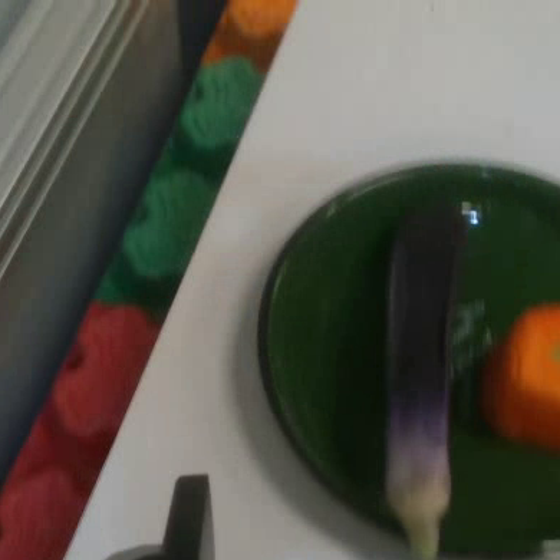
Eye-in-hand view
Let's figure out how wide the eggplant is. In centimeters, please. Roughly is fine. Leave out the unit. 3
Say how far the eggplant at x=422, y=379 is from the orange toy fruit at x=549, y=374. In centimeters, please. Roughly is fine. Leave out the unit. 6
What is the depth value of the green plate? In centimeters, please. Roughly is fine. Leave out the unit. 47
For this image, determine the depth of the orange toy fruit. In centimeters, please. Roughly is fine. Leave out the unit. 42
